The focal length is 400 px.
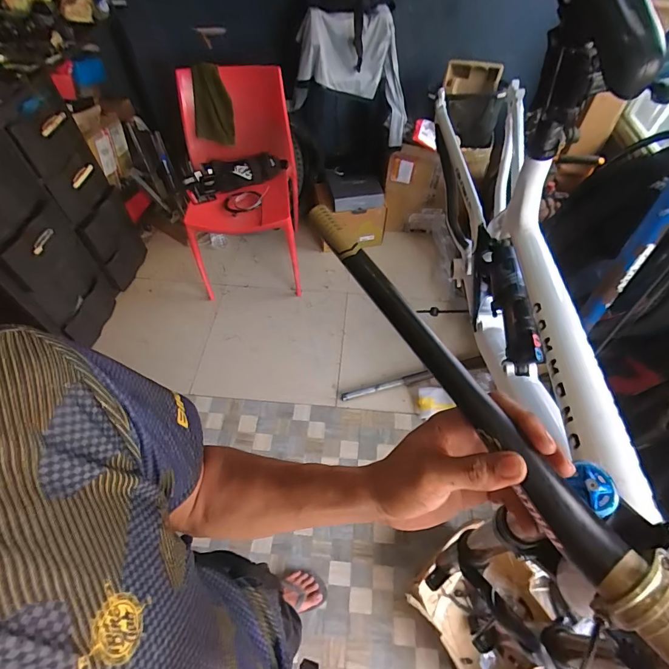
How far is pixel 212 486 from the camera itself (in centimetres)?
39.9

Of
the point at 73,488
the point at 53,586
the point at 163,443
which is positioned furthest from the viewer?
the point at 163,443

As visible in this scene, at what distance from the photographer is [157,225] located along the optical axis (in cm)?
212.5

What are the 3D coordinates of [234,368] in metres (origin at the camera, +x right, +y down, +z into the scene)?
(-0.420, 0.142, 1.691)

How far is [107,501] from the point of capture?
22.5 centimetres

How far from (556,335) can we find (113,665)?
47.8 centimetres

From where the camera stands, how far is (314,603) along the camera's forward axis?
1192 mm

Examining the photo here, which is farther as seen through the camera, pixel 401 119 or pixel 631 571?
pixel 401 119

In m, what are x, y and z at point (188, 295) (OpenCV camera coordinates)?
(-0.688, -0.185, 1.893)

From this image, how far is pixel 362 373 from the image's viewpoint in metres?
1.664

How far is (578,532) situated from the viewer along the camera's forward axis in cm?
25.1

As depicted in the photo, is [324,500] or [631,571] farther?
[324,500]

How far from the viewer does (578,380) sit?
42.0cm

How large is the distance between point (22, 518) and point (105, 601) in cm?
5.8

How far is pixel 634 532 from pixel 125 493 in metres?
0.335

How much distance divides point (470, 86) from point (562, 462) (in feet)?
6.461

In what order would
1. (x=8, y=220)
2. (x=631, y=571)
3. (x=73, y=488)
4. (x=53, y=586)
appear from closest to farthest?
(x=53, y=586), (x=73, y=488), (x=631, y=571), (x=8, y=220)

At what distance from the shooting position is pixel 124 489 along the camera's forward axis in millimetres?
238

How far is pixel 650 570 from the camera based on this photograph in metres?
0.238

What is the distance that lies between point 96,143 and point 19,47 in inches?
14.59

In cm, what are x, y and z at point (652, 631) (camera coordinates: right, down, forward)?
(18.1, 16.9, 22.9)

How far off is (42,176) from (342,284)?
119.1 centimetres

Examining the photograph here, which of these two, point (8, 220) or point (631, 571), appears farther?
point (8, 220)
